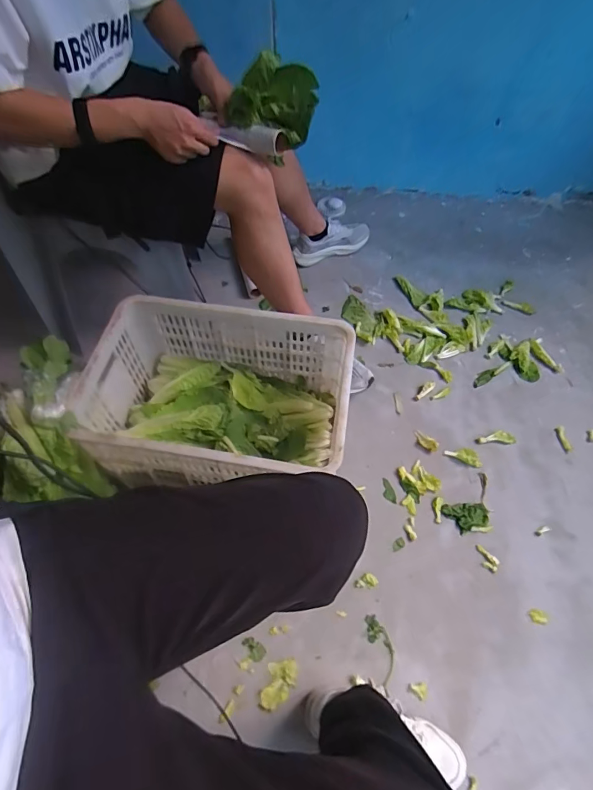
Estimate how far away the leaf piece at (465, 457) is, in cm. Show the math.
Edges: (444, 451), (482, 465)
Real span ≈ 10.5 cm
Span in pixels = √((482 − 444)² + (465 − 451)²) = 40 px
Focal length ≈ 430 px
Distance from the camera = focal length × real span / span in pixels = 430 × 10.5 / 40 = 112.9 cm
